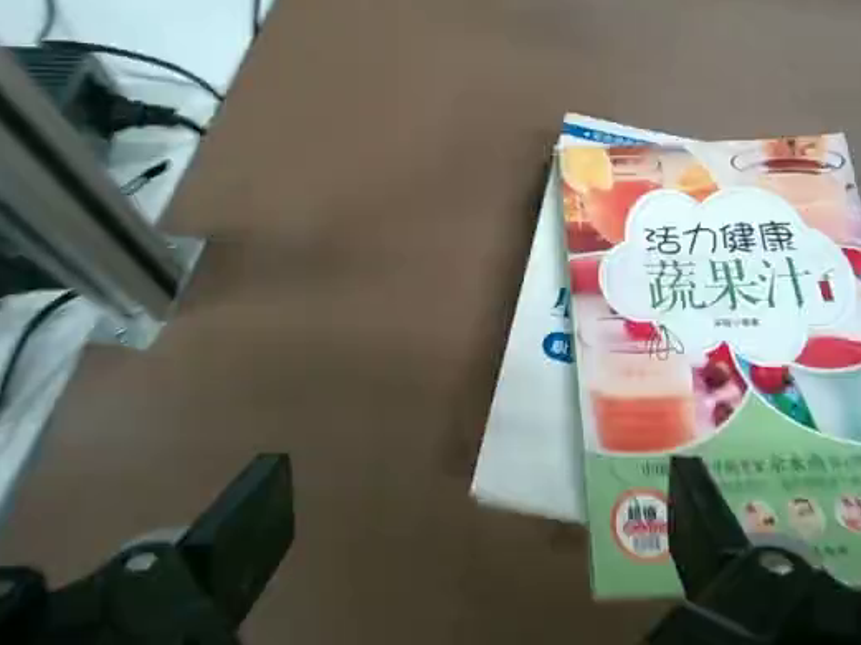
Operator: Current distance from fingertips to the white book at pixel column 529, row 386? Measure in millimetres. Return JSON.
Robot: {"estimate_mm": 174}
